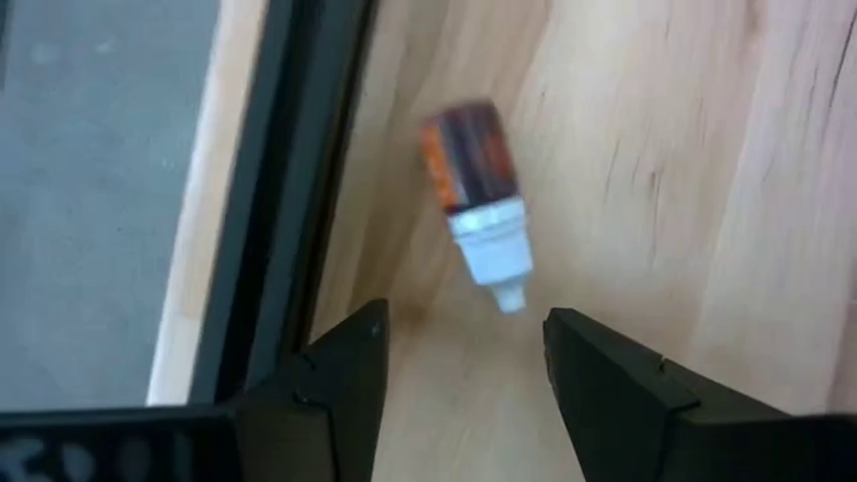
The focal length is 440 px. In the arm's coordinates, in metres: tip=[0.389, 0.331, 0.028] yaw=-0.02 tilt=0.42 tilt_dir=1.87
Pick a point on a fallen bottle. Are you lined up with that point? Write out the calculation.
Fallen bottle: pixel (478, 198)
Spot straight below the gripper: (473, 319)
Error right in the image ≈ 0.002 m
Error up in the image ≈ 0.028 m
Image right, in the arm's axes = (cos(yaw), sin(yaw)) = (cos(-0.02), sin(-0.02)) = (1.000, -0.020)
Image up, in the arm's axes = (-sin(yaw), cos(yaw)) = (0.020, 1.000)
Move = error right × image right + error up × image up = 0.002 × (1.000, -0.020) + 0.028 × (0.020, 1.000) = (0.003, 0.028) m
New position = tip + move = (0.389, 0.331) + (0.003, 0.028) = (0.392, 0.359) m
Distance to move = √(0.003² + 0.028²) = 0.028 m
Lined up (within 0.02 m)? 0.028 ≥ 0.02, so no
